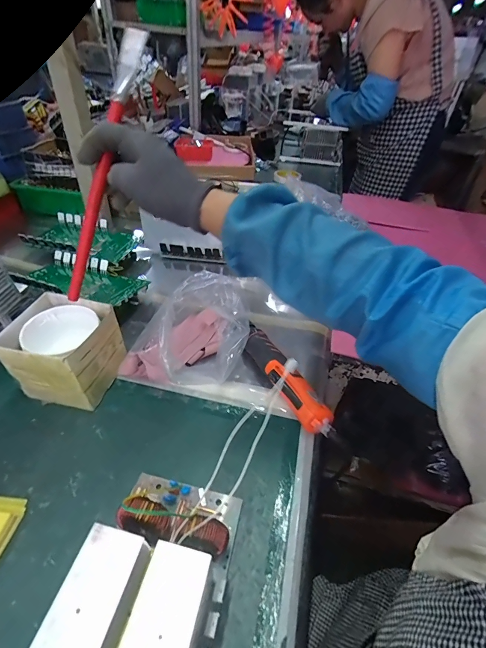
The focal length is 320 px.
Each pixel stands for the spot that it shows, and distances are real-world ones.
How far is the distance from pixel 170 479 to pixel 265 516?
0.118m

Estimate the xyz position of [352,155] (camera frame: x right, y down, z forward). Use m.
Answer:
(0.472, -0.726, 1.382)

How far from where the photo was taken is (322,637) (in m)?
0.396

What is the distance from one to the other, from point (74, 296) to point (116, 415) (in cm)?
17.1

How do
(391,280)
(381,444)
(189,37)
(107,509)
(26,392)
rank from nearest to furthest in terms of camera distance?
(391,280) < (107,509) < (26,392) < (381,444) < (189,37)

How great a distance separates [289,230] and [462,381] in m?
0.184

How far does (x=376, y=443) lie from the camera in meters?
0.748

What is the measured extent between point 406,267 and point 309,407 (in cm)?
20.4

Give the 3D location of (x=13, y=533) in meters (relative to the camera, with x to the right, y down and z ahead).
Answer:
(-0.238, 0.218, 0.333)

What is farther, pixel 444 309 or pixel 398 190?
pixel 398 190

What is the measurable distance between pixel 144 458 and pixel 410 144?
54.29 inches

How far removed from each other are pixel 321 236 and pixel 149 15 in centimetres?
146.5

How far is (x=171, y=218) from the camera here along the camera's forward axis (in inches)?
13.01

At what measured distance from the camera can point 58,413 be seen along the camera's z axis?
440mm

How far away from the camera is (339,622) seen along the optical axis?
39.7 centimetres

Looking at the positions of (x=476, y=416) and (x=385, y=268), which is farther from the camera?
(x=385, y=268)

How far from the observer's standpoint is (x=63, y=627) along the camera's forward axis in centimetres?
22.0

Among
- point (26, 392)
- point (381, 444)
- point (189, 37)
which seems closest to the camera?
point (26, 392)

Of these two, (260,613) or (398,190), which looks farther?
(398,190)

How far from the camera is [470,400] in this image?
0.761ft

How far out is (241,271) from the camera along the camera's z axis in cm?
35.8

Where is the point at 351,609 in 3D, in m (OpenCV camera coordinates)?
(0.134, 0.355, 0.400)

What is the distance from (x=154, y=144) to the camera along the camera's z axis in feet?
1.004
